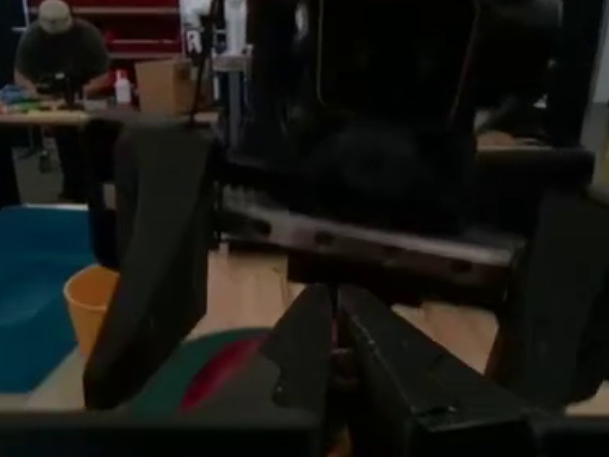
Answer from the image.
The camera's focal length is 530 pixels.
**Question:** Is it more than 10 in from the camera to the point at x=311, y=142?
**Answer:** no

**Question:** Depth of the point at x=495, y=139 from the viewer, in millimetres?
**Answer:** 588 mm

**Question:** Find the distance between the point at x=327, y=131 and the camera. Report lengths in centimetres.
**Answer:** 16.4 cm

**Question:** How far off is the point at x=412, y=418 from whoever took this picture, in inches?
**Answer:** 2.4 in

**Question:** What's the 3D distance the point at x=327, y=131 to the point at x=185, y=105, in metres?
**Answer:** 2.641 m

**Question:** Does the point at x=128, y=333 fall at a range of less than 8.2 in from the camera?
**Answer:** yes

